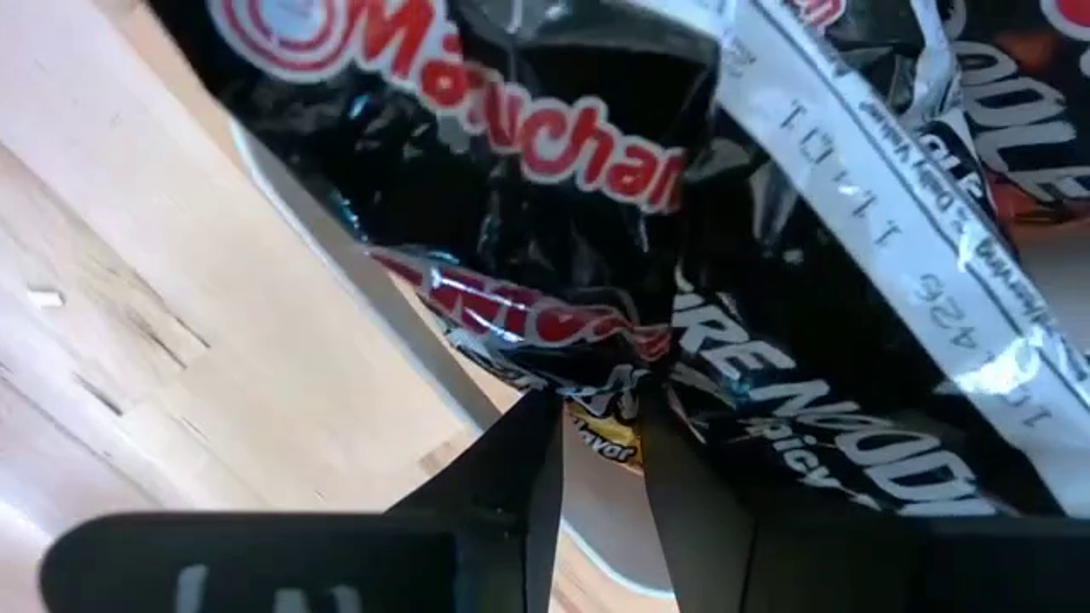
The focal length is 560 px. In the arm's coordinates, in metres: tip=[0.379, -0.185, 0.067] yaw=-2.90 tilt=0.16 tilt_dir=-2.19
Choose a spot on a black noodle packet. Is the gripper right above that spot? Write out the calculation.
Black noodle packet: at (562, 203)
Where the gripper would land: (610, 402)
Error right in the picture: about -0.014 m
Error up in the picture: about 0.042 m
Picture right, in the arm's axes = (cos(yaw), sin(yaw)) = (cos(-2.90), sin(-2.90)) = (-0.971, -0.239)
Picture up, in the arm's axes = (-sin(yaw), cos(yaw)) = (0.239, -0.971)
Move = error right * picture right + error up * picture up = -0.014 * (-0.971, -0.239) + 0.042 * (0.239, -0.971) = (0.024, -0.037) m
Goal = tip + move = (0.379, -0.185) + (0.024, -0.037) = (0.403, -0.222) m
Length of the move = sqrt(0.024^2 + (-0.037)^2) = 0.044 m
Lined up (within 0.02 m)? 0.044 >= 0.02, so no
